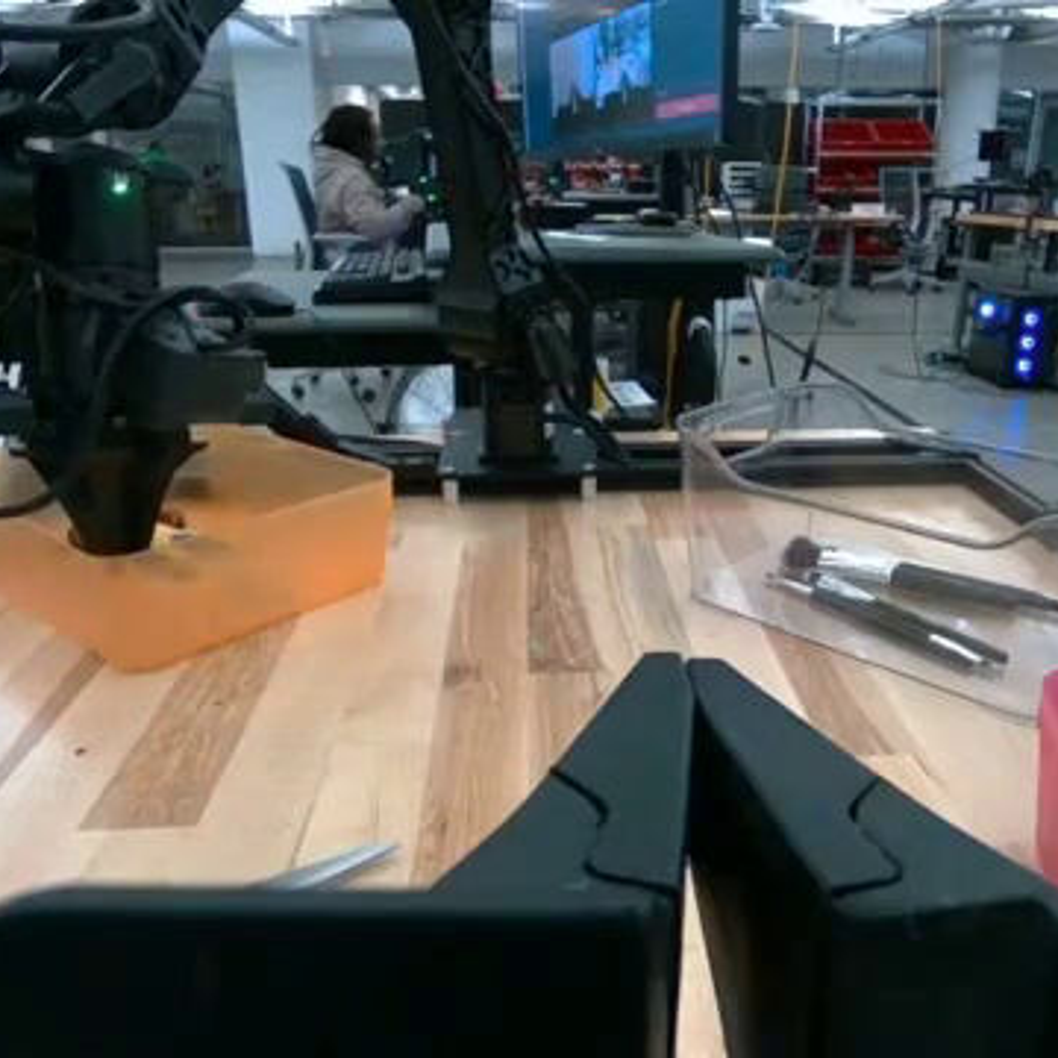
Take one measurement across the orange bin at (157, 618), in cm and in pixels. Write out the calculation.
Actual size ~ 22.0 cm
Edge pixels: (19, 605), (389, 473)
Size in the image = sqrt((389 - 19)**2 + (605 - 473)**2) = 393 px
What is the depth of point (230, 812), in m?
0.38
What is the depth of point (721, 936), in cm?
8.5
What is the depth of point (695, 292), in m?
1.26
